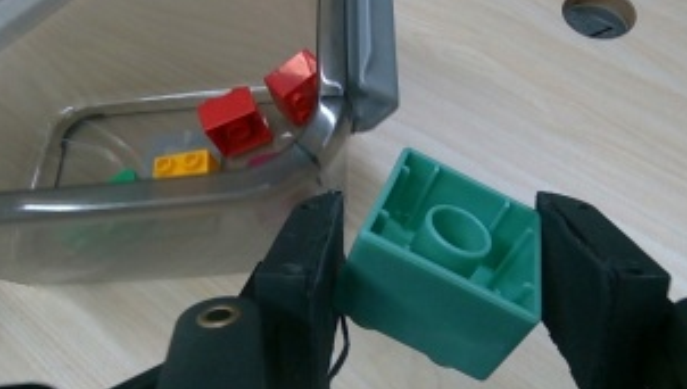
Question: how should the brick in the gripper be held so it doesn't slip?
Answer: squeeze it firmly by opposite sides

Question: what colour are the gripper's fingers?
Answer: black

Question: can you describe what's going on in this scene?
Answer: a gripper is holding a green toy brick with its hollow underside showing, above a light wood-look surface. next to it is a clear plastic container with a grey clip, with a few red, yellow and green pieces visible in it.

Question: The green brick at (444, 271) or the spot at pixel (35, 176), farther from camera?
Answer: The spot at pixel (35, 176)

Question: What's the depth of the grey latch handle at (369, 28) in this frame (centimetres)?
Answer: About 17.3 centimetres

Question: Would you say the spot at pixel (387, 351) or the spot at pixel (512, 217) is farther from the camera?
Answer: The spot at pixel (387, 351)

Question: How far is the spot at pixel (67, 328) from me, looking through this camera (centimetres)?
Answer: About 28.7 centimetres

